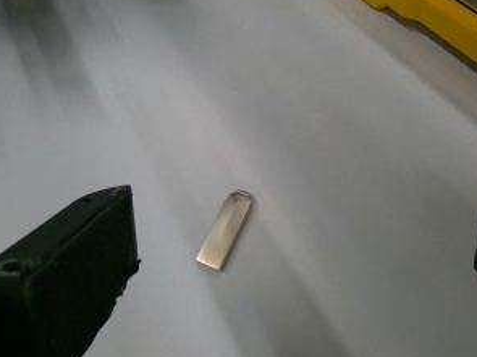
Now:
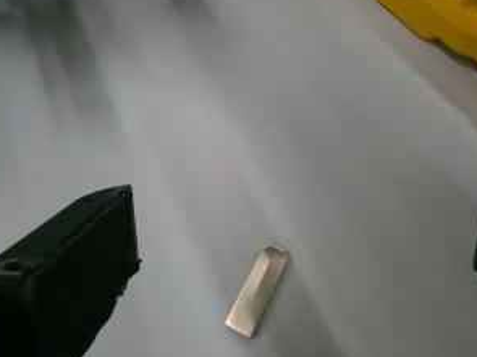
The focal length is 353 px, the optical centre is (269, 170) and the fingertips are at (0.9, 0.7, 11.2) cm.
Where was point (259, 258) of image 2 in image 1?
[225, 203]
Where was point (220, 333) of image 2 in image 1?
[192, 269]
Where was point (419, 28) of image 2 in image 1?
out of view
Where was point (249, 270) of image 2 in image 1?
[217, 213]
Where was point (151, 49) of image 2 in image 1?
[126, 32]
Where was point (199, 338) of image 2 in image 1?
[172, 274]
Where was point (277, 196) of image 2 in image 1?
[242, 150]
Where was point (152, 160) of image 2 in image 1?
[130, 130]
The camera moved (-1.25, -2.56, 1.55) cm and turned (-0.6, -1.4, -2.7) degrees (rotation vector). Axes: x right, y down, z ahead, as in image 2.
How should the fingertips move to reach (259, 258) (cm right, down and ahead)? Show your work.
In image 1: (225, 203)
Lens distortion: small
Without the rotation = (225, 203) rotated by (0.6, 1.4, 2.7) degrees = (232, 197)
Parallax in y = 197 - 258 = -61 px
Pixels from centre = 197 - 170 = 27 px
Depth = (focal length * move down - pixels from centre * move ahead) / parallax = (353 * (-2.56) - 27 * 1.55) / (-61) = (-903.68 - 41.85) / (-61) = -945.53 / (-61) = 15.5 cm
Right of the camera = (x - centre x) * depth / focal length = (259 - 269) * 15.5 / 353 = -0.4 cm
Down from the camera = (y - centre y) * depth / focal length = (258 - 170) * 15.5 / 353 = 3.9 cm
Offset = (right, down, depth) - fingertips = (-0.4, 3.9, 15.5) - (0.9, 0.7, 11.2) = (-1.3, 3.2, 4.3) cm
If I closed now, would that point be between the fingertips? no
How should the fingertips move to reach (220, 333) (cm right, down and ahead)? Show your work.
In image 1: (192, 269)
Lens distortion: small
Without the rotation = (192, 269) rotated by (0.6, 1.4, 2.7) degrees = (197, 261)
Parallax in y = 261 - 333 = -72 px
Pixels from centre = 261 - 170 = 91 px
Depth = (focal length * move down - pixels from centre * move ahead) / parallax = (353 * (-2.56) - 91 * 1.55) / (-72) = (-903.68 - 141.05) / (-72) = -1044.73 / (-72) = 14.5 cm
Right of the camera = (x - centre x) * depth / focal length = (220 - 269) * 14.5 / 353 = -2.0 cm
Down from the camera = (y - centre y) * depth / focal length = (333 - 170) * 14.5 / 353 = 6.7 cm
Offset = (right, down, depth) - fingertips = (-2.0, 6.7, 14.5) - (0.9, 0.7, 11.2) = (-2.9, 6.0, 3.3) cm
If I closed now, would that point be between the fingertips? no
